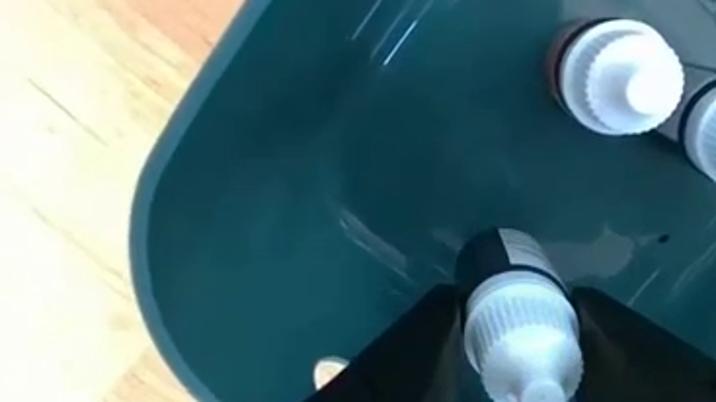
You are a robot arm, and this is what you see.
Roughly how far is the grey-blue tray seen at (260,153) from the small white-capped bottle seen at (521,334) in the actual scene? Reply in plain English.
The estimated distance from the small white-capped bottle seen at (521,334) to the grey-blue tray seen at (260,153) is 5.2 centimeters.
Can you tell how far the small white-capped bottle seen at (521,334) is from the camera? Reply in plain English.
The range from the camera to the small white-capped bottle seen at (521,334) is 8.6 centimeters.
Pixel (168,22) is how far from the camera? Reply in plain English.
Pixel (168,22) lies at roughly 13.9 centimeters from the camera.
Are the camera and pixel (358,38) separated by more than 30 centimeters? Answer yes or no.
no
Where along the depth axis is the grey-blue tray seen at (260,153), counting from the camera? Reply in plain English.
Along the camera's viewing axis, the grey-blue tray seen at (260,153) is 11.0 centimeters out.
